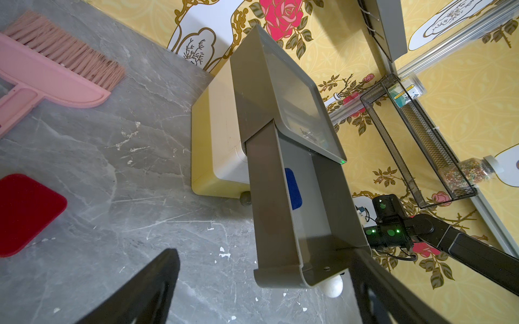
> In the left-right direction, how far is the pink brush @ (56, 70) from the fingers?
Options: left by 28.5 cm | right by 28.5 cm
left by 28.5 cm
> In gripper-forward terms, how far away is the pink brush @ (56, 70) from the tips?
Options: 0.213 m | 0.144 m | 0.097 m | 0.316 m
0.213 m
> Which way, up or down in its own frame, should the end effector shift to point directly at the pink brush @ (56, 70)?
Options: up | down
up
